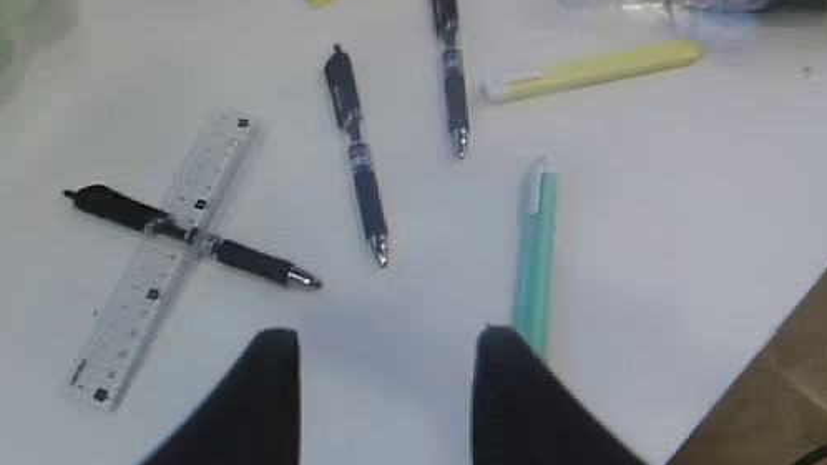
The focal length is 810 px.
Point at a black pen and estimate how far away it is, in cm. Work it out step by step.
Pixel: (95, 200)
Edges: (72, 191), (321, 284)
Size in the image = √((321 − 72)² + (284 − 191)²) = 266 px
Physical size ≈ 14.1 cm
Distance from the camera = focal length × physical size / size in the image = 810 × 14.1 / 266 = 42.9 cm
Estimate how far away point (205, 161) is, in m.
0.427
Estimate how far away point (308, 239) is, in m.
0.413
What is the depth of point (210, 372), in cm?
37.7
